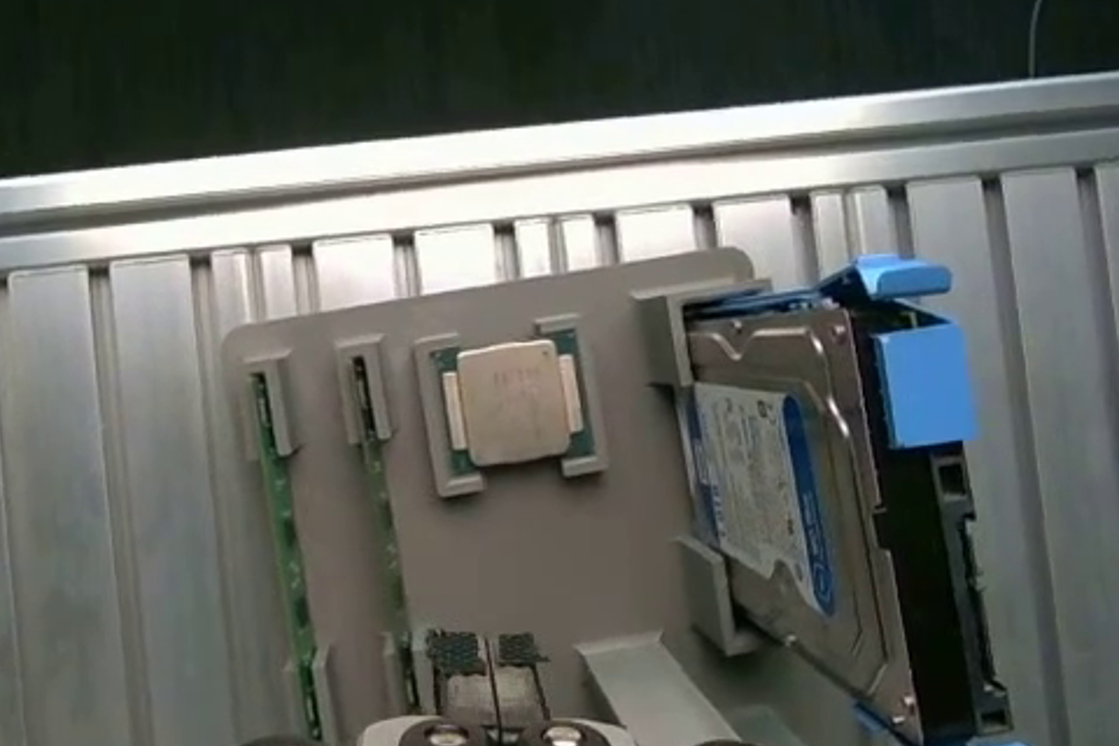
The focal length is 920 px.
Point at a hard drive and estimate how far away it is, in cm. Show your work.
Position in the image: (838, 507)
Edge pixels: (813, 303), (864, 708)
Apparent span = √((864 - 813)² + (708 - 303)²) = 408 px
True span ≈ 10.2 cm
Distance = focal length · true span / apparent span = 920 · 10.2 / 408 = 23.0 cm
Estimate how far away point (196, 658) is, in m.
0.35
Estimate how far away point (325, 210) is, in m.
0.36
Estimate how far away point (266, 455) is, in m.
0.32
